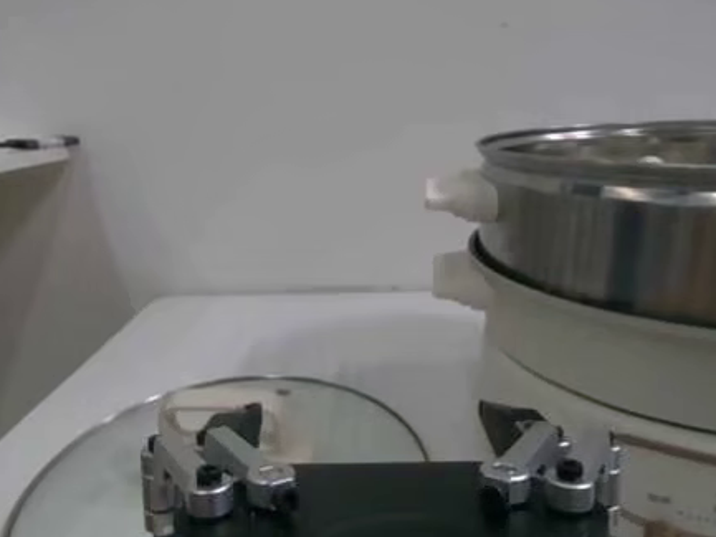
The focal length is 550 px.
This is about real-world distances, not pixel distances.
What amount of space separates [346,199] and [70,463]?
0.433 metres

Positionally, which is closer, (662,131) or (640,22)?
(662,131)

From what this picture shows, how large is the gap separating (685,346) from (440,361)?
0.296 metres

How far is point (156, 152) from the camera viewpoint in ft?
2.276

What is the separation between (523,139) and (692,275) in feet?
0.745

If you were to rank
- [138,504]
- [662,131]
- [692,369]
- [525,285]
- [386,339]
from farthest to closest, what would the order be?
1. [386,339]
2. [662,131]
3. [138,504]
4. [525,285]
5. [692,369]

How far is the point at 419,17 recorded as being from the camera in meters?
0.632

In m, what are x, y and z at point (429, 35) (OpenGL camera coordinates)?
(0.082, 0.269, -0.637)

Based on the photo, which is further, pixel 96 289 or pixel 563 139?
pixel 96 289

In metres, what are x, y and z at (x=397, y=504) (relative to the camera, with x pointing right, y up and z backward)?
(0.011, -0.066, -0.151)

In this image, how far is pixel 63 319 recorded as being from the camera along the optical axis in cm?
76.7

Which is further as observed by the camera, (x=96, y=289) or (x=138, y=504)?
(x=96, y=289)

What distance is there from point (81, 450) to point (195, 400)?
0.459 ft

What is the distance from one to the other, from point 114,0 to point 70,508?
567 millimetres

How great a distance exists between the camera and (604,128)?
0.472 m

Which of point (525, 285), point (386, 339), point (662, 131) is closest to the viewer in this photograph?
point (525, 285)

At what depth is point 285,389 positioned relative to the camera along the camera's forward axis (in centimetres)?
48.9

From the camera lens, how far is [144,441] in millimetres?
423

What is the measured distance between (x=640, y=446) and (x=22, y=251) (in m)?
0.775

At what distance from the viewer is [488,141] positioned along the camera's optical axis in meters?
0.411

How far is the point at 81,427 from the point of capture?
45.1cm

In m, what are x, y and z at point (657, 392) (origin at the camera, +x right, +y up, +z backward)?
(0.151, -0.063, -0.274)

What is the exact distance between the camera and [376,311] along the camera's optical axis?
66.4 cm
